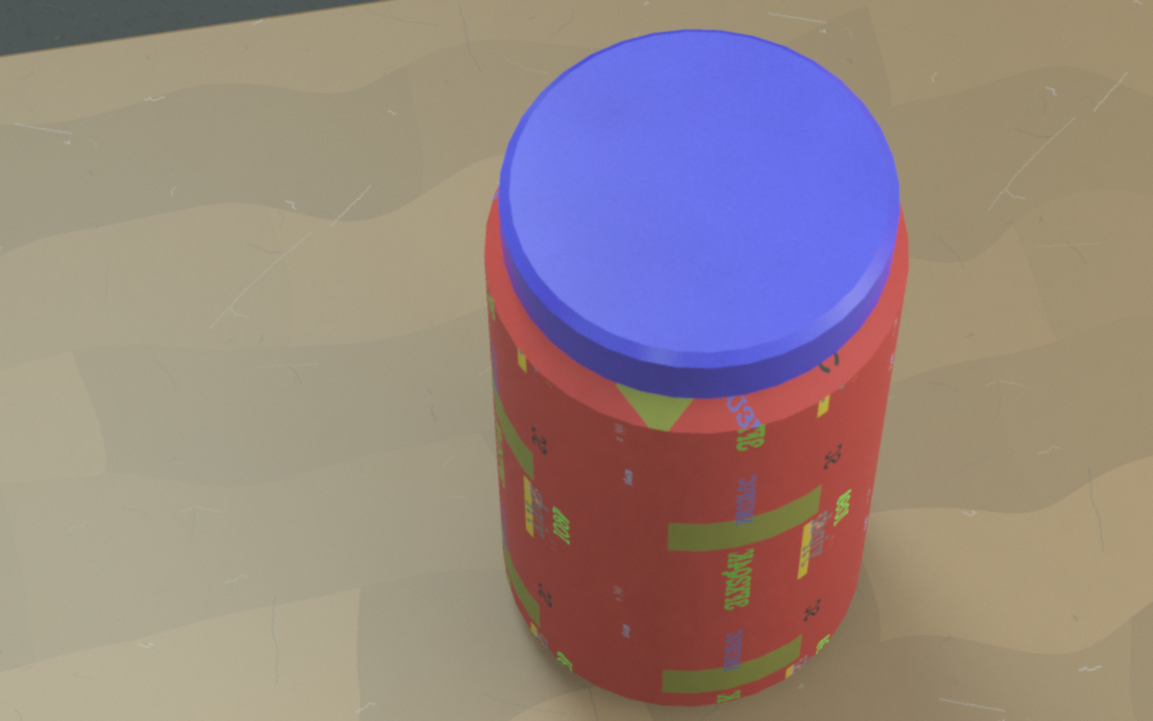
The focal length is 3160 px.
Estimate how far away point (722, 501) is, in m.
0.584
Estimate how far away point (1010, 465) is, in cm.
70.0
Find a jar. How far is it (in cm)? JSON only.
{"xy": [691, 360], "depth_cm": 54.6}
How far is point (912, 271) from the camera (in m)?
0.725
